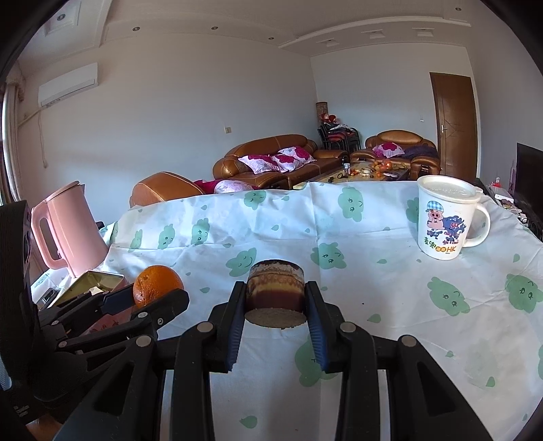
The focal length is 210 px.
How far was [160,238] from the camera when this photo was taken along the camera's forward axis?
41.1cm

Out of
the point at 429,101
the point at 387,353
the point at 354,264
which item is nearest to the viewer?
the point at 387,353

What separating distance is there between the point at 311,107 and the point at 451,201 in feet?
14.953

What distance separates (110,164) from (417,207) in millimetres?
2626

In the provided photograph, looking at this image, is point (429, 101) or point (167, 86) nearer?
point (167, 86)

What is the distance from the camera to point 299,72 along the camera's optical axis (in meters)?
3.391

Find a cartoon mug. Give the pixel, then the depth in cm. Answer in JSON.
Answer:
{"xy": [441, 221], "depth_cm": 19.5}

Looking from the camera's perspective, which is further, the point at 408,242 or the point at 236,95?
the point at 236,95

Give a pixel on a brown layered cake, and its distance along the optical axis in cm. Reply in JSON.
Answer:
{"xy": [276, 292], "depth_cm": 10.2}

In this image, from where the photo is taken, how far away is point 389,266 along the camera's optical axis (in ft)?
0.767

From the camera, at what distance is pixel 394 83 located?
2.695 metres

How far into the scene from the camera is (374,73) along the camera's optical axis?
282.2 cm

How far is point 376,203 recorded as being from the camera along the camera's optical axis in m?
0.319

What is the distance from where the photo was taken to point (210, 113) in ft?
8.036

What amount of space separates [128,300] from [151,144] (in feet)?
8.384

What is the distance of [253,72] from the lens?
271.1 centimetres

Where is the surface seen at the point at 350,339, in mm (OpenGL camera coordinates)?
(28, -39, -66)

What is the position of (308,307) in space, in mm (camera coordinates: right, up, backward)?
(18, -38, -102)

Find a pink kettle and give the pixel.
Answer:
(68, 227)

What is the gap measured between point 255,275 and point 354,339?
6.3 cm
